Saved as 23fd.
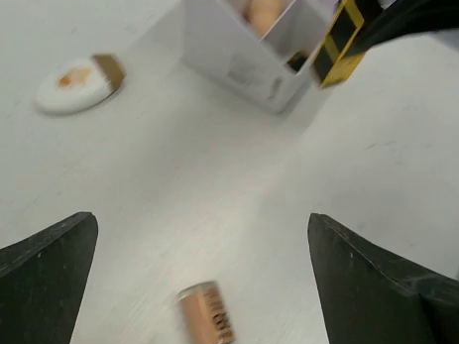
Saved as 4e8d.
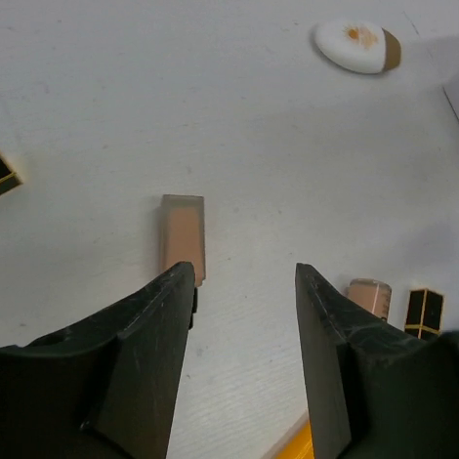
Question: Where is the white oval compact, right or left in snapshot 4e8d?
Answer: right

